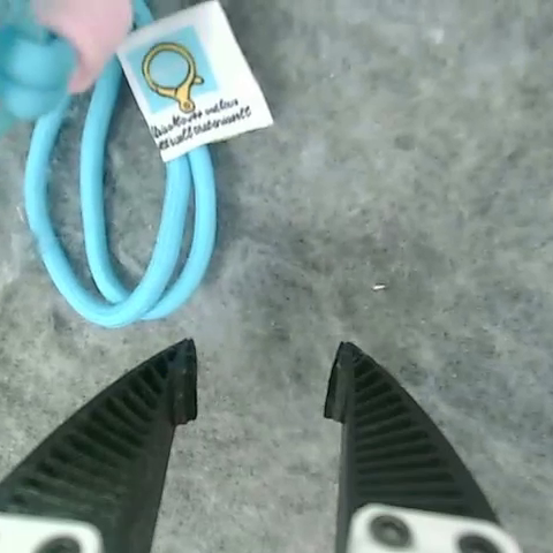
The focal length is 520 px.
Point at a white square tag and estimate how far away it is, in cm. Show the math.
Pixel: (195, 89)
Endpoints: (139, 105), (245, 59)
Apparent size = √((245 - 139)² + (105 - 59)²) = 116 px
Physical size ≈ 3.0 cm
Distance from the camera = focal length · physical size / apparent size = 520 · 3.0 / 116 = 13.4 cm
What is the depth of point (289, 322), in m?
0.145
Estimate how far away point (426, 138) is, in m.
0.137
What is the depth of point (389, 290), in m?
0.143
